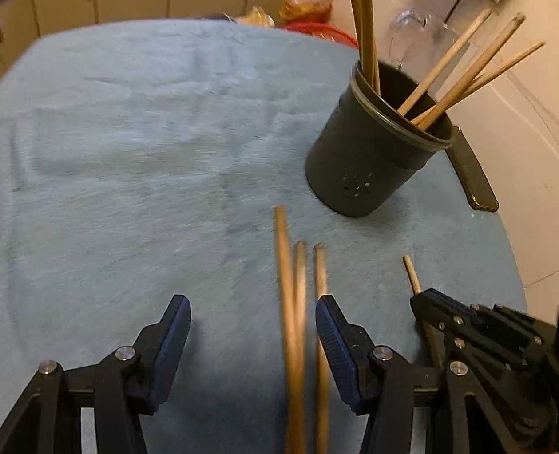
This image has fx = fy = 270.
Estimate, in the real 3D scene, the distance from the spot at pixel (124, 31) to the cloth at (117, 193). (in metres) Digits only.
0.297
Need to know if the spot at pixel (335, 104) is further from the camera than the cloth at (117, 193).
yes
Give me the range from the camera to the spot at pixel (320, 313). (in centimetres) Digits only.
11.5
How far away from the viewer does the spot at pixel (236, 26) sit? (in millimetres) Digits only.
334
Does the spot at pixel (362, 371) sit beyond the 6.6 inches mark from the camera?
no
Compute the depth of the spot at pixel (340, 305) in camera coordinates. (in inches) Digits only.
7.0
